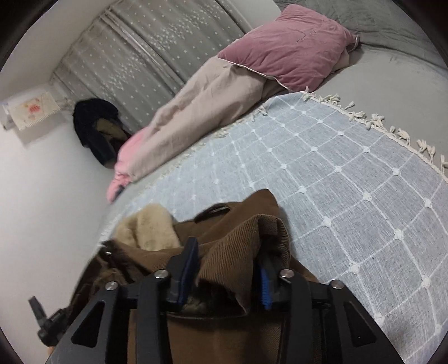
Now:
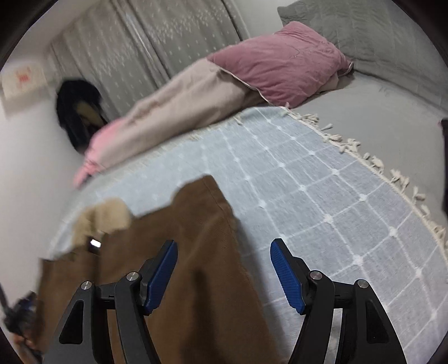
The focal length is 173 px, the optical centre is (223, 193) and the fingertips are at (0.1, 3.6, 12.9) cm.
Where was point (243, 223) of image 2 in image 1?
[286, 210]
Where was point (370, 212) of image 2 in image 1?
[405, 185]
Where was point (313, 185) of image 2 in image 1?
[347, 164]
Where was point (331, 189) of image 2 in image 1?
[365, 167]
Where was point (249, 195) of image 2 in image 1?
[288, 183]
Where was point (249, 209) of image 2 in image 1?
[290, 196]
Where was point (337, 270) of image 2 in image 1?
[381, 246]
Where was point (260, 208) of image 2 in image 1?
[301, 194]
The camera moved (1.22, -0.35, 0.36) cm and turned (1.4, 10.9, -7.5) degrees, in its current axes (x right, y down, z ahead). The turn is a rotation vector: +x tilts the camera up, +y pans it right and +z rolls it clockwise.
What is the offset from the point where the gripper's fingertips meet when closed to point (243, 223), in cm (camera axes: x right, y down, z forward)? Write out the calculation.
In image 1: (286, 210)
Lens distortion: small
Without the rotation = (286, 210) rotated by (-1.4, -10.9, 7.5) degrees = (248, 219)
Shift in x = 248 - 243 = 5 px, too small to triangulate
Depth ~ 25.9 cm
Right of the camera = (x - centre x) * depth / focal length = (243 - 223) * 25.9 / 173 = 3.0 cm
Down from the camera = (y - centre y) * depth / focal length = (223 - 193) * 25.9 / 173 = 4.5 cm
Offset = (right, down, depth) - fingertips = (3.0, 4.5, 25.9) - (0.1, 3.6, 12.9) = (2.9, 0.9, 13.0) cm
Would the fingertips close on that exact spot? no
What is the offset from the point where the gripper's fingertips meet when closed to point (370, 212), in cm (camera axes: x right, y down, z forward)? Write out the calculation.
In image 1: (405, 185)
Lens distortion: too large to triangulate
Depth ~ 18.4 cm
Right of the camera ~ 21.6 cm
Down from the camera ~ 2.8 cm
Offset = (right, down, depth) - fingertips = (21.6, 2.8, 18.4) - (0.1, 3.6, 12.9) = (21.5, -0.8, 5.5) cm
Would the fingertips close on that exact spot? no
